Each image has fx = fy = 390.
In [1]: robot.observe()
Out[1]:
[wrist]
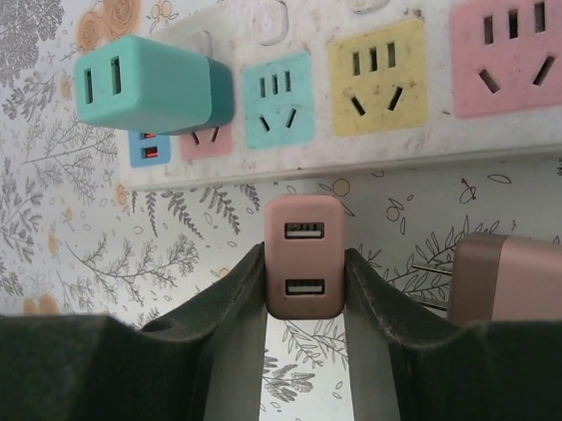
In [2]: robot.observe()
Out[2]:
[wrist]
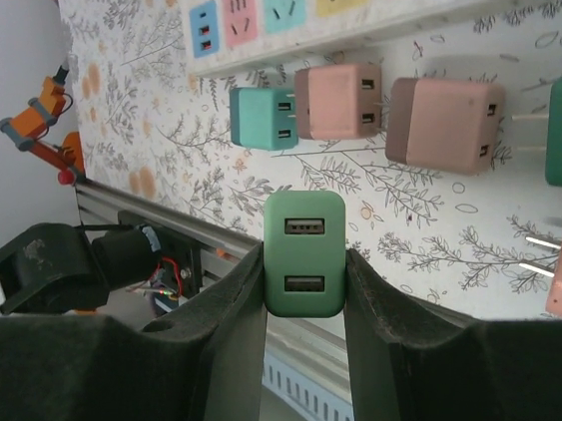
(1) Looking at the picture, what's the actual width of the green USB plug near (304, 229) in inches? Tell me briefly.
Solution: Best guess: 1.0 inches.
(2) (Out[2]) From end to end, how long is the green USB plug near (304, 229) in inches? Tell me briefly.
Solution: Best guess, 1.5 inches.
